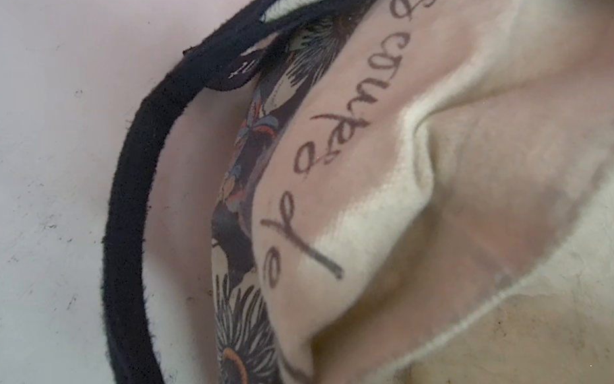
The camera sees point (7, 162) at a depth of 7.3in.
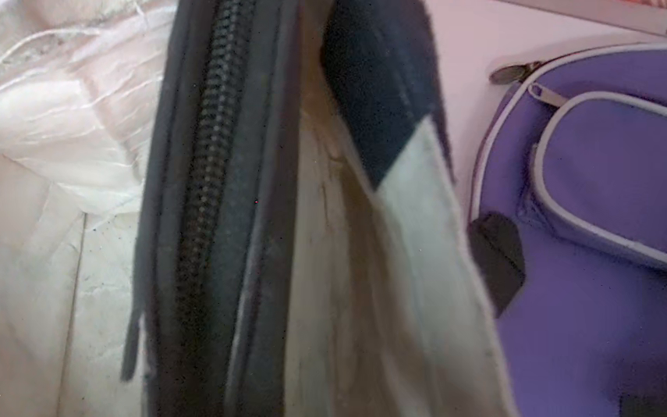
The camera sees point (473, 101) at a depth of 15.4in.
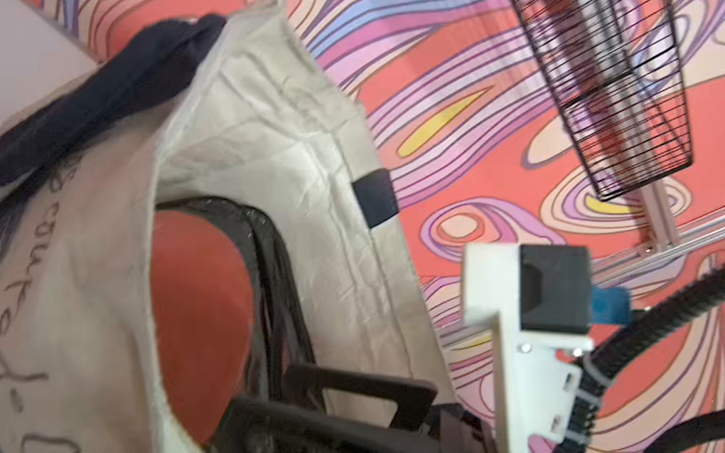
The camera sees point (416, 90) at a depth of 24.9in.
